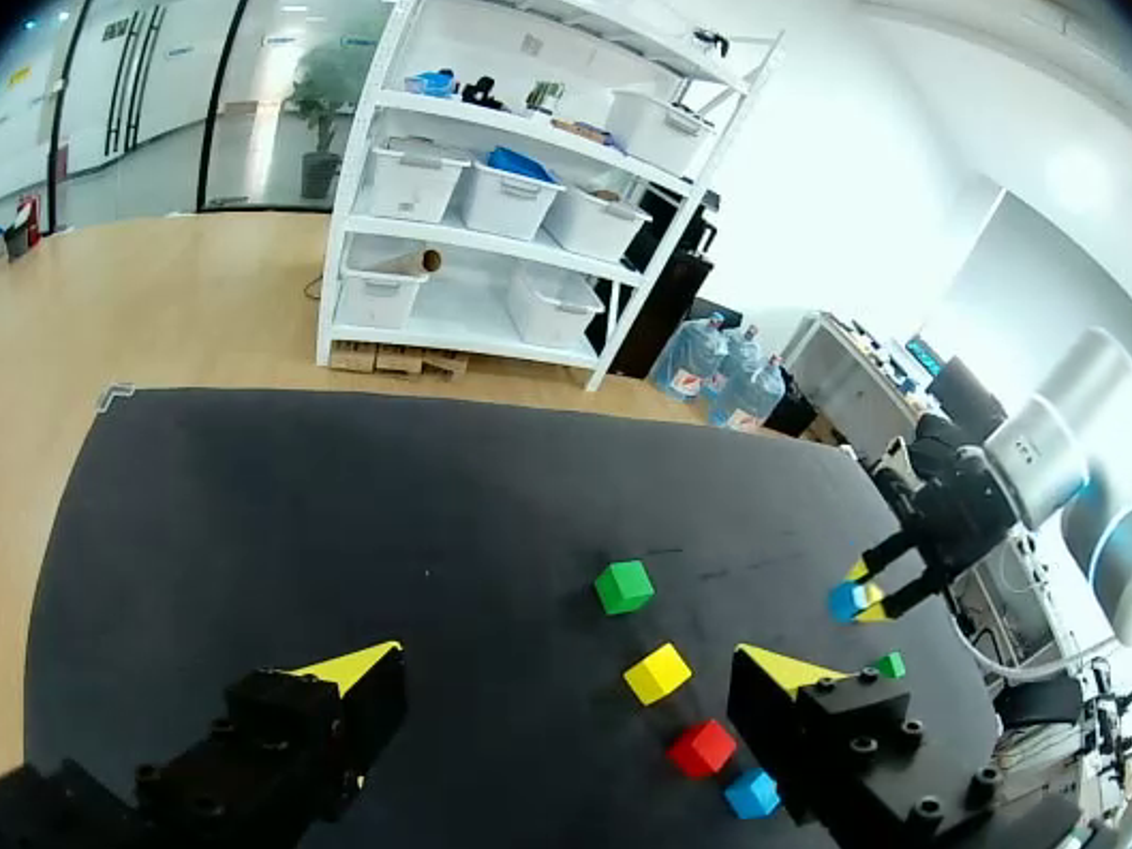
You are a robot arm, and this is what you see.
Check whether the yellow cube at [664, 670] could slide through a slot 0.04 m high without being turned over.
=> yes
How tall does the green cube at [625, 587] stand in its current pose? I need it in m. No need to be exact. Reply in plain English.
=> I'd say 0.03 m.
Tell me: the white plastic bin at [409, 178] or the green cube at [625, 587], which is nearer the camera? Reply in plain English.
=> That's the green cube.
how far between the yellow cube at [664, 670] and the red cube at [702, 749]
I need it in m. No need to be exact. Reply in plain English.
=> ~0.06 m
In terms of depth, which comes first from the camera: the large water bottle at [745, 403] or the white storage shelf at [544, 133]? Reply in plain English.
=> The white storage shelf is closer to the camera.
